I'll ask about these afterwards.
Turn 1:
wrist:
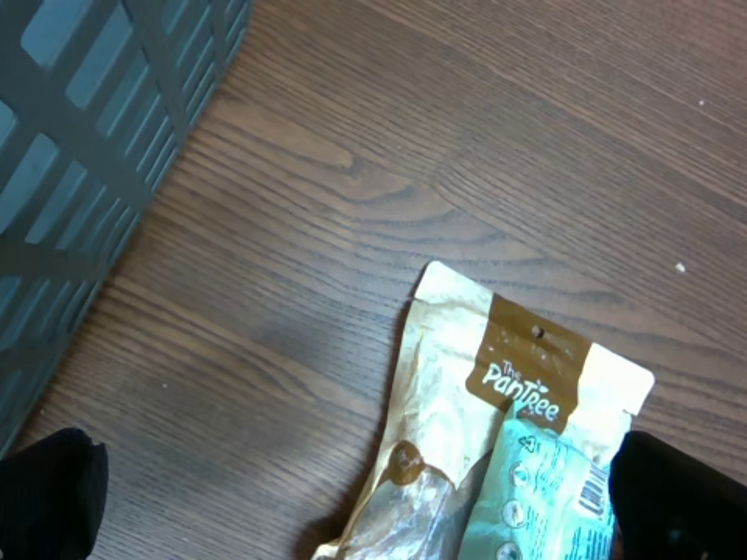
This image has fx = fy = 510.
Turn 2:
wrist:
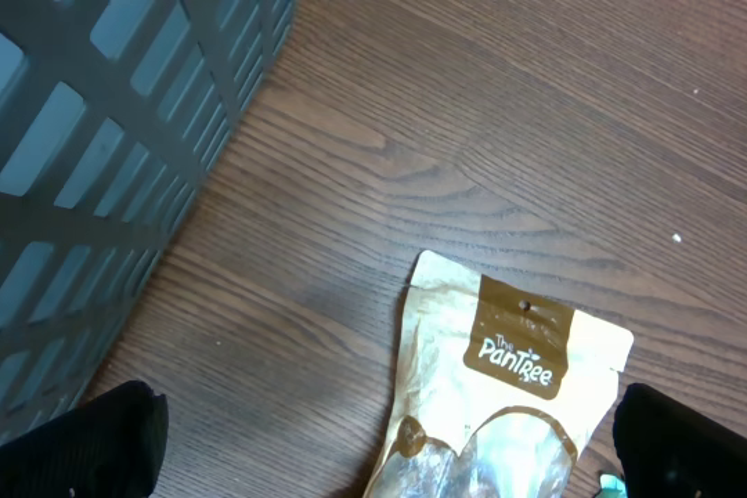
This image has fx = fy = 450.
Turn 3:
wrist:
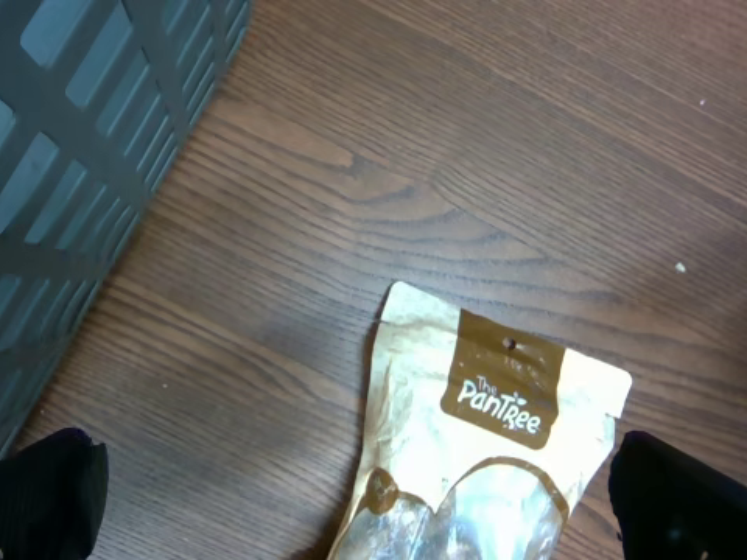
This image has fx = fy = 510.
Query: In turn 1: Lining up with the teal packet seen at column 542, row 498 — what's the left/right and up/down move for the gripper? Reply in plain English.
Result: Needs 10.1 centimetres to the right and 13.7 centimetres down to point at the teal packet seen at column 542, row 498.
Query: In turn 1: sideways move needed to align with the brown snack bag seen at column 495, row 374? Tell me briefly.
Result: Looks like 8.5 centimetres to the right.
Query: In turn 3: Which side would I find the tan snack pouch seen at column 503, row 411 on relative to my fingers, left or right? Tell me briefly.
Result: My answer: right.
